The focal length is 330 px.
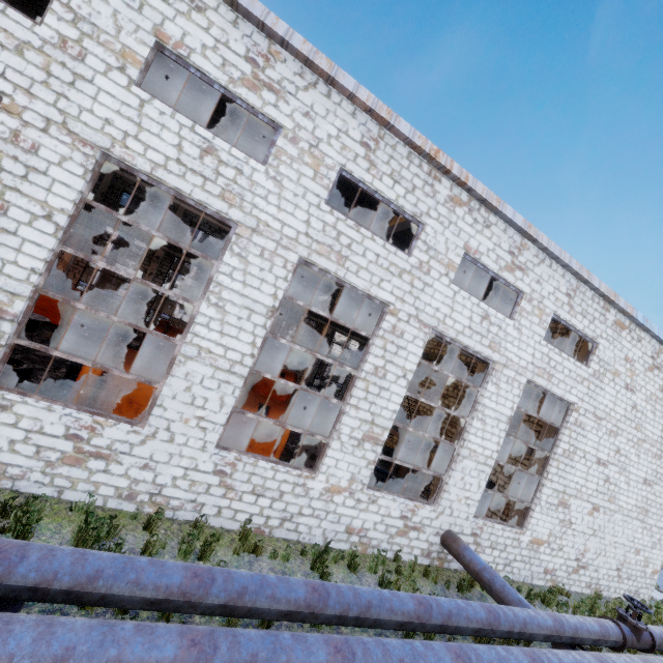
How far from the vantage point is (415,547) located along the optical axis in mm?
10492

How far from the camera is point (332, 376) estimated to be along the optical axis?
5019 cm

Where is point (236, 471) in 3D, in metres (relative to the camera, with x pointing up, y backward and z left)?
(-3.48, -8.21, 2.35)

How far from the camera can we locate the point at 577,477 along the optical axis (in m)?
13.1

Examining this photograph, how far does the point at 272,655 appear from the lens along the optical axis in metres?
4.22

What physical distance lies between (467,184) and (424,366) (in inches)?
572

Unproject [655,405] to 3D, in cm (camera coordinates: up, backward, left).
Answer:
(-325, -1455, -1421)

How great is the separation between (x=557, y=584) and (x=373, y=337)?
42.3ft

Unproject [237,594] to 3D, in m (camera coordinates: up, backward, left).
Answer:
(-3.95, -4.98, 1.41)

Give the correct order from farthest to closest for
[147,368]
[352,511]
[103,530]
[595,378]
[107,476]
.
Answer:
[595,378], [147,368], [352,511], [107,476], [103,530]

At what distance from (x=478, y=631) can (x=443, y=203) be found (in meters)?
10.3

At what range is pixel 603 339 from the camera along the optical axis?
1281cm

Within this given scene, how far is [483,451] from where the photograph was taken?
11.1 m

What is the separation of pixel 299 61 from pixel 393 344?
735 cm

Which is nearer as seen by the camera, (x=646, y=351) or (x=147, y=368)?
(x=147, y=368)

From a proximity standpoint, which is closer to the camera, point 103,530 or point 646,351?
point 103,530

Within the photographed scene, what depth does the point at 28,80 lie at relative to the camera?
20.0ft

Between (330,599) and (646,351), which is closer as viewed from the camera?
(330,599)

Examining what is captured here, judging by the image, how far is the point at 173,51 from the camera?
6.87m

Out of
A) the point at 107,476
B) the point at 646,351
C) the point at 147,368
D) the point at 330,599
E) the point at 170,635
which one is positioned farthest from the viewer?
the point at 646,351

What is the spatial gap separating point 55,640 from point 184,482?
4485mm

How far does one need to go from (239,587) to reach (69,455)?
15.3 feet

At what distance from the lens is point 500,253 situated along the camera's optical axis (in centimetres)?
1055
